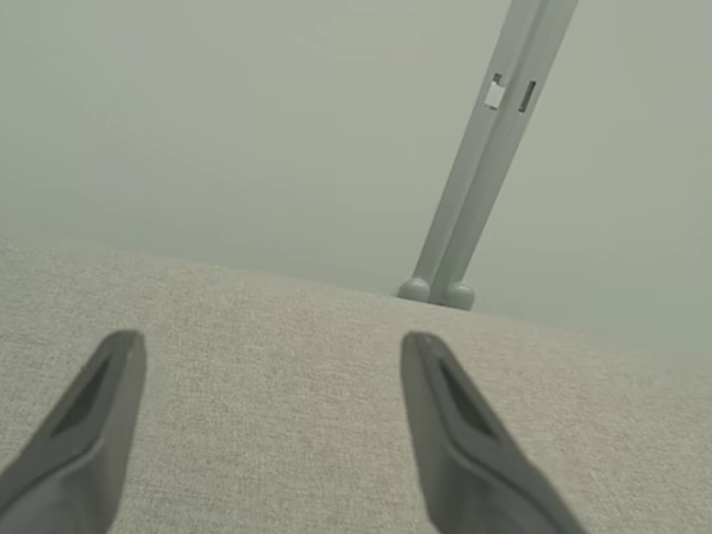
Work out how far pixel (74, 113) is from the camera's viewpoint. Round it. About 24 inches.
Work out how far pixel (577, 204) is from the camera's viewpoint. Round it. About 31 inches.
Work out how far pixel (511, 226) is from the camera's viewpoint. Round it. About 31 inches.
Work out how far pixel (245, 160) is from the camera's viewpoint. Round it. About 27 inches.
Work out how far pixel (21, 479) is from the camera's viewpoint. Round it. About 3 inches.
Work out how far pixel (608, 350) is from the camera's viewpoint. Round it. About 19 inches.
